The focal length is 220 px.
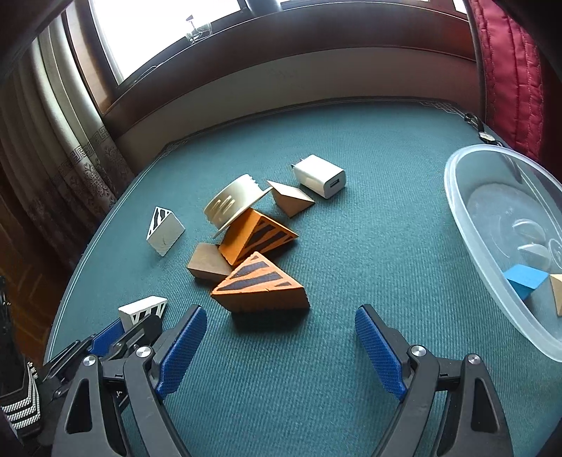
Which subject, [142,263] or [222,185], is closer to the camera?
[142,263]

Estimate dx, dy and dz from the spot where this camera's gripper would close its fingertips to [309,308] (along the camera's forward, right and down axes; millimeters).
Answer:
(6, 16, 3)

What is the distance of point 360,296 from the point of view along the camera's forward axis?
130mm

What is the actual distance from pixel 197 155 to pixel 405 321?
0.416m

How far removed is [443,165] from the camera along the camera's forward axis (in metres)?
0.180

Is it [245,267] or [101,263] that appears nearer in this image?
[245,267]

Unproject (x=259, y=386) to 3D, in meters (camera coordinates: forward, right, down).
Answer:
(0.111, -0.014, 0.084)

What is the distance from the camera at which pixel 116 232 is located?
29.2 cm

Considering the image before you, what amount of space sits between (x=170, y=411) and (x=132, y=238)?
9.55 inches

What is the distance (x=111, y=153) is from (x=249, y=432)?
0.781 metres

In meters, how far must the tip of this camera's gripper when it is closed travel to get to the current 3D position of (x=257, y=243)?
0.048

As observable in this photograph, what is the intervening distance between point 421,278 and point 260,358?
11.8cm

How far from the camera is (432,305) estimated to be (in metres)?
0.110

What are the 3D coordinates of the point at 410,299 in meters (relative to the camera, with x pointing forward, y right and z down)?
(0.118, 0.081, 0.033)

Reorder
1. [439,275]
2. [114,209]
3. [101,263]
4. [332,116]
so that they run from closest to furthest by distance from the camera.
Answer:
1. [439,275]
2. [101,263]
3. [332,116]
4. [114,209]

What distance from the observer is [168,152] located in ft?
1.499

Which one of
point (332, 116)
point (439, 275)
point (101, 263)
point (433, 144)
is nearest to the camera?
point (439, 275)

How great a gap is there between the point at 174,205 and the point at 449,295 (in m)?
0.319

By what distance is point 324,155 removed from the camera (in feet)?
0.794

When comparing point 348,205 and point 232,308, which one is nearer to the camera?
point 232,308

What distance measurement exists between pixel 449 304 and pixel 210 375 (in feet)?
0.543

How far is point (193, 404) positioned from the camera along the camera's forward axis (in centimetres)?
11.0

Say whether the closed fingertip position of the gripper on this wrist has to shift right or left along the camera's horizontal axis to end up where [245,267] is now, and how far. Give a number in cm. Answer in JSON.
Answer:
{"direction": "left", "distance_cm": 2.4}

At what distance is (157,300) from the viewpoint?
0.536ft

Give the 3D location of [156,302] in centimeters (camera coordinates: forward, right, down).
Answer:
(16.0, -10.8, 4.7)

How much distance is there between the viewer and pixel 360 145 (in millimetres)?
238

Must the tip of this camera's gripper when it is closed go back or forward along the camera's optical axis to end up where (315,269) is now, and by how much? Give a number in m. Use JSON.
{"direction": "forward", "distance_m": 0.023}
